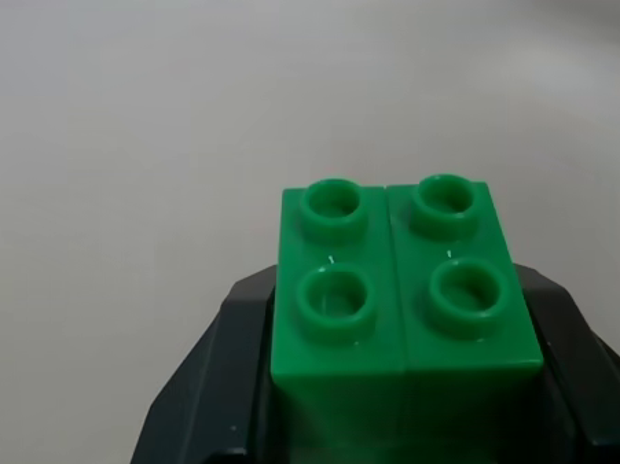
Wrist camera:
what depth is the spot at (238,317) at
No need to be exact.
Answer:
3 inches
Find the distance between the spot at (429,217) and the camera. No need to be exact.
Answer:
3 inches
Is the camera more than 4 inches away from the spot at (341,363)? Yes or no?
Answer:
no
